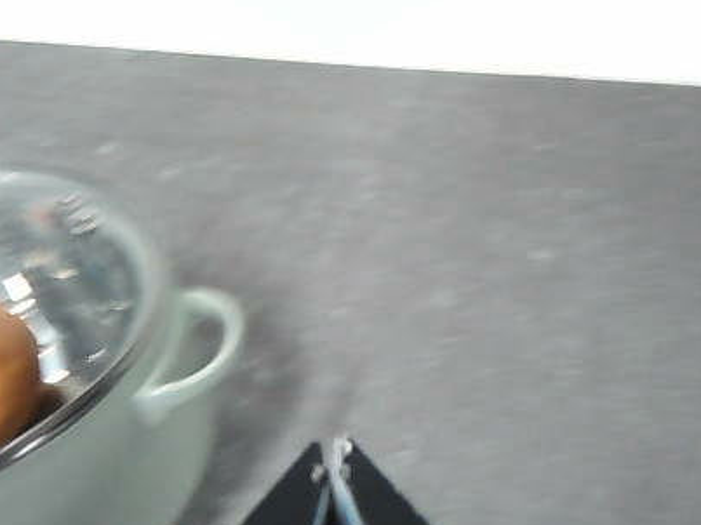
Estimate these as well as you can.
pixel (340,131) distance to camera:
736 millimeters
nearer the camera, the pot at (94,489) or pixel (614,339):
The pot at (94,489)
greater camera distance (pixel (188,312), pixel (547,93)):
Pixel (547,93)
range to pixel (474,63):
806 millimeters
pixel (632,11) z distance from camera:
734 millimeters
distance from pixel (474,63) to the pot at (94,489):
604 millimeters
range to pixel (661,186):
635 millimeters
